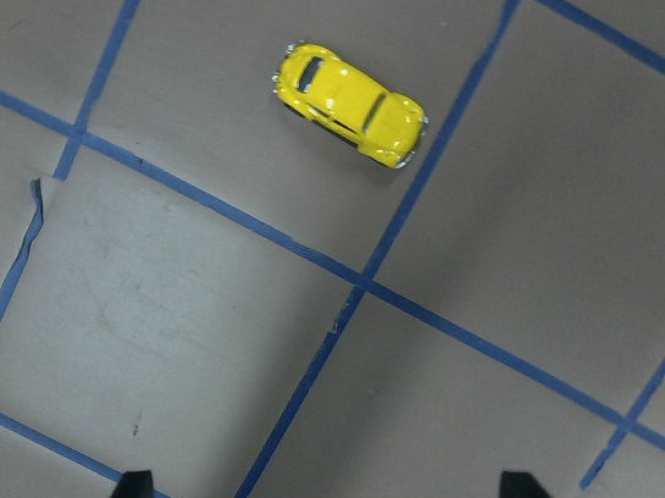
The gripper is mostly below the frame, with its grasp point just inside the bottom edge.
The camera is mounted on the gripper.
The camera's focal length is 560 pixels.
The planar move that aligns the end effector with the car is 3.6 cm to the right and 15.3 cm up.
For the fingertips to be even with the car, the arm must advance 23.4 cm.
